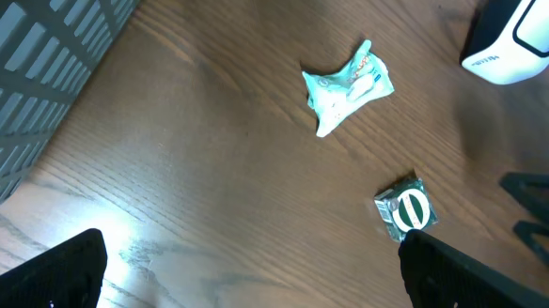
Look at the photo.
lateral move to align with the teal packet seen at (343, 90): right: 4.2 inches
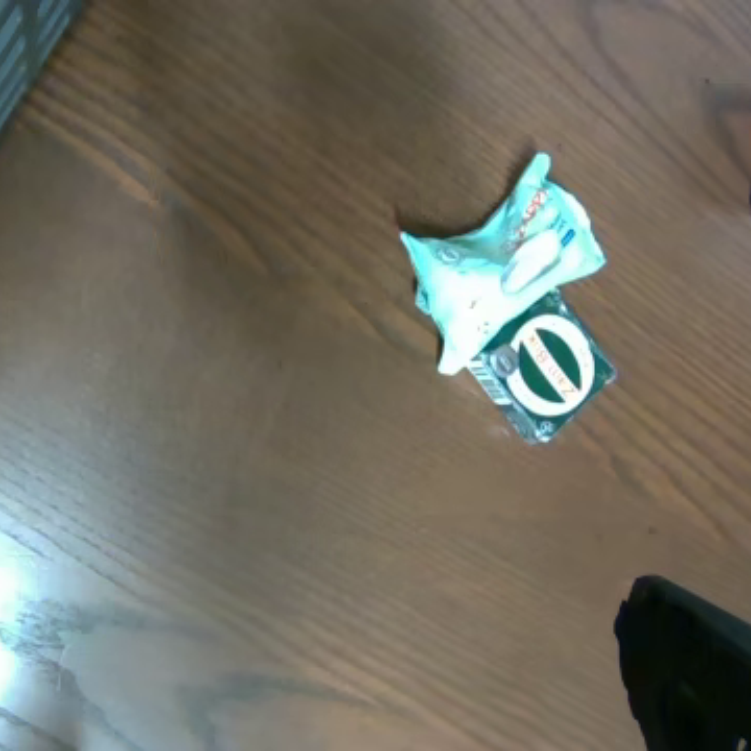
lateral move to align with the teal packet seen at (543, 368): right: 5.6 inches
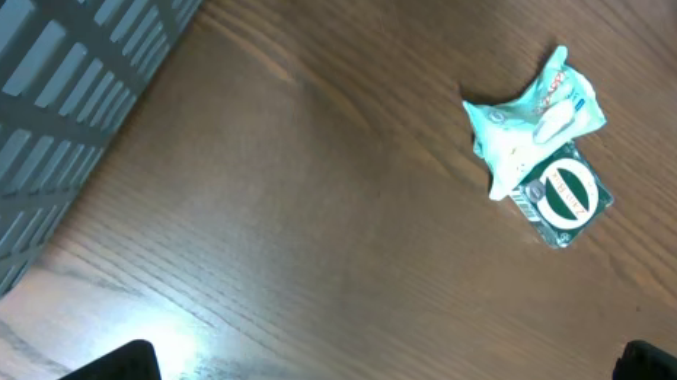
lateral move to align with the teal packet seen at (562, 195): right: 5.6 inches
